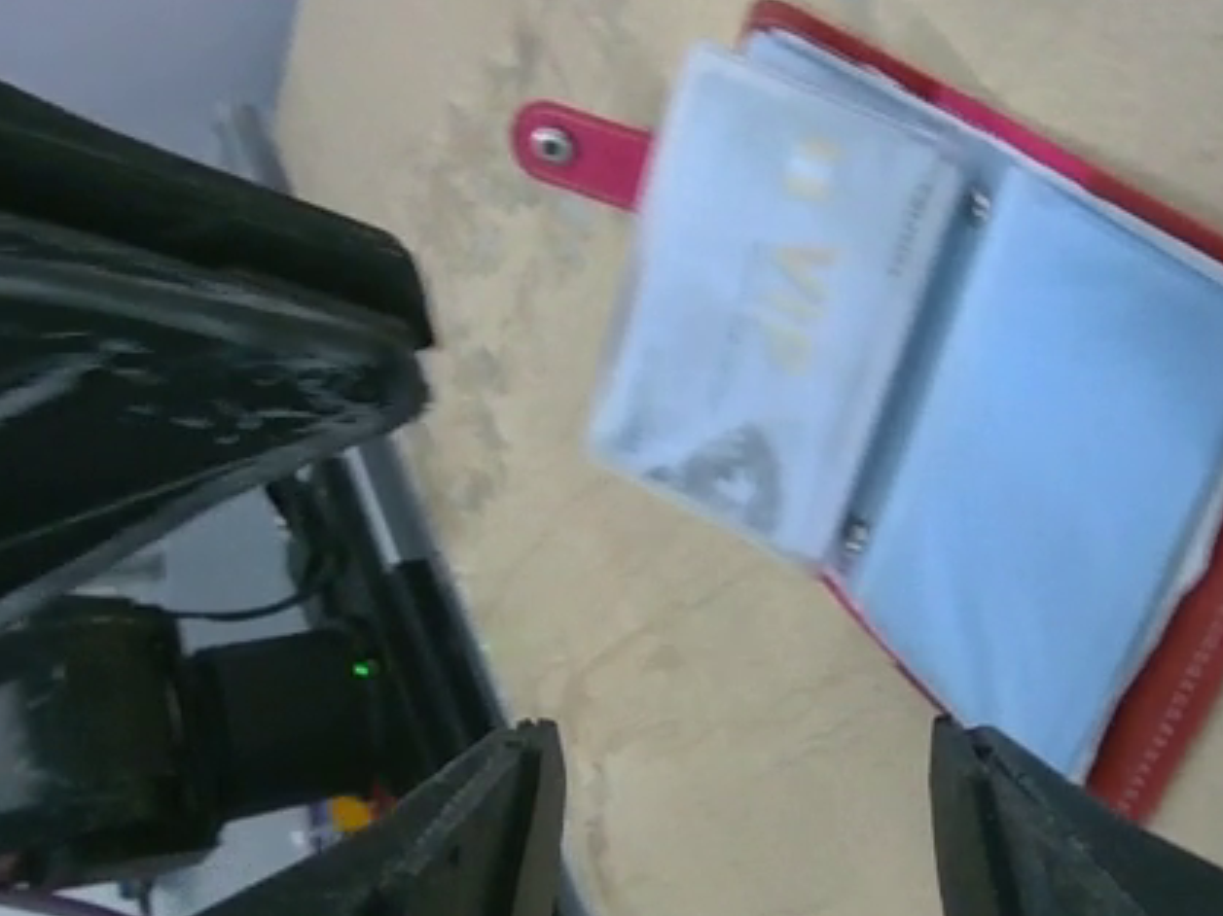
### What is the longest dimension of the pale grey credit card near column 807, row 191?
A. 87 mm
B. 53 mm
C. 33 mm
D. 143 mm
A. 87 mm

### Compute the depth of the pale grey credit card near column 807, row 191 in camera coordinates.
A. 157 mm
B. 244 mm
B. 244 mm

